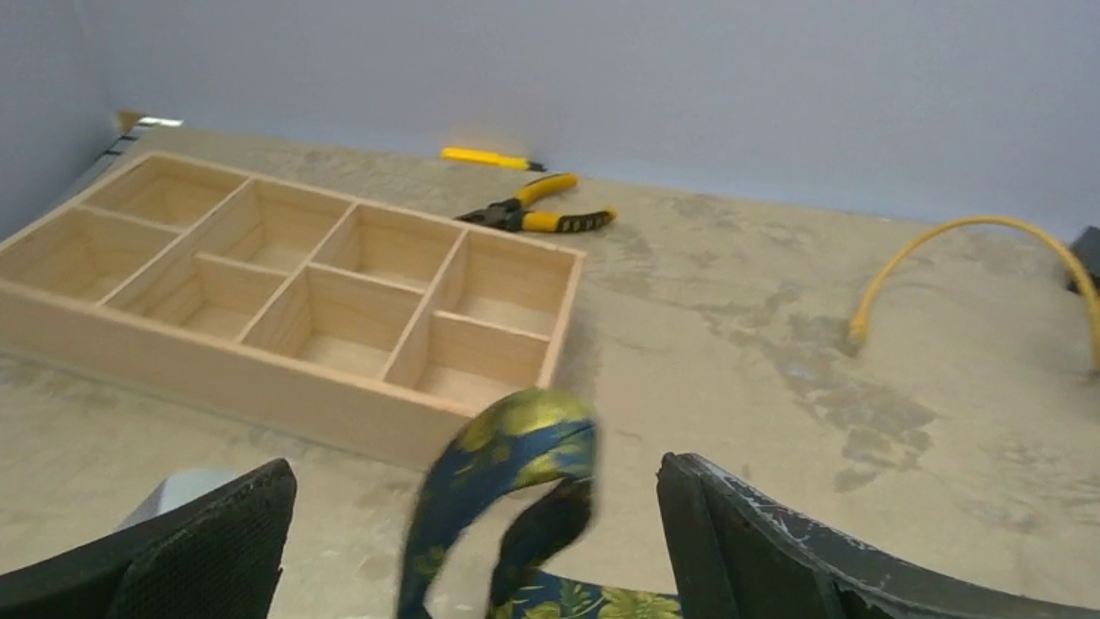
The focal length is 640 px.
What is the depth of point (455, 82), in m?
0.570
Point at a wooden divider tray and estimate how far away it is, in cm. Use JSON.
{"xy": [338, 317], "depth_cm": 38.1}
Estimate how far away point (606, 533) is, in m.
0.322
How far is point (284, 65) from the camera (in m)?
0.564
